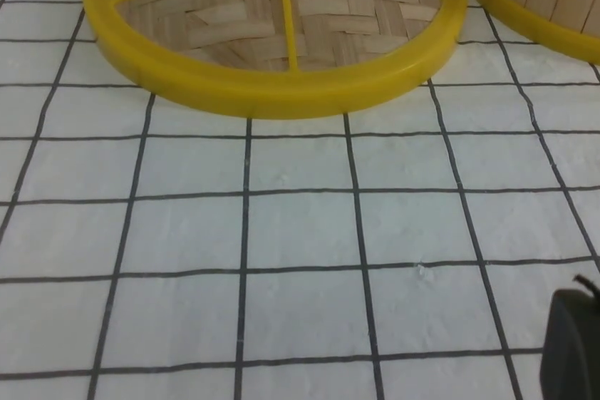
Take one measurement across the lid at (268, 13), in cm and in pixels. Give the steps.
Real span ~ 20.3 cm
Opposite edges: (88, 13), (464, 13)
Span in the image = 464 - 88 = 376 px
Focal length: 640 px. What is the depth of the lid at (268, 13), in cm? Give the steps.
Distance = focal length * real span / span in the image = 640 * 20.3 / 376 = 34.6 cm
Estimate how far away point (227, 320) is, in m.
0.24
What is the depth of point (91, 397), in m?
0.21
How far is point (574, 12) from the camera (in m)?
0.35
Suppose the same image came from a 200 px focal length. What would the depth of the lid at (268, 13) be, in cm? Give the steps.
Distance = focal length * real span / span in the image = 200 * 20.3 / 376 = 10.8 cm
